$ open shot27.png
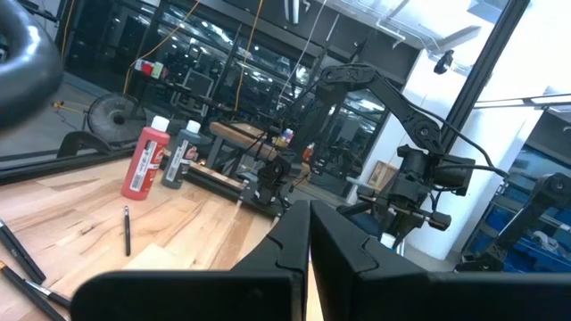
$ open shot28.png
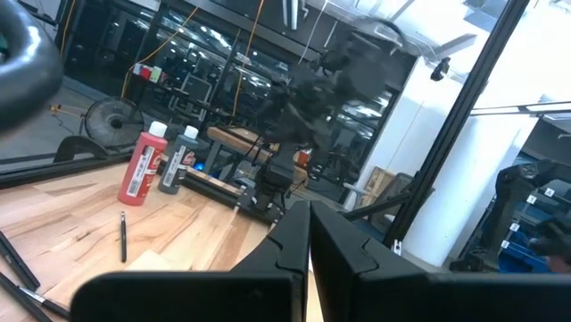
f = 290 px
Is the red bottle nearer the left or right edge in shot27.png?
Left.

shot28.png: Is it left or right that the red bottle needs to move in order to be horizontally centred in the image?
Right.

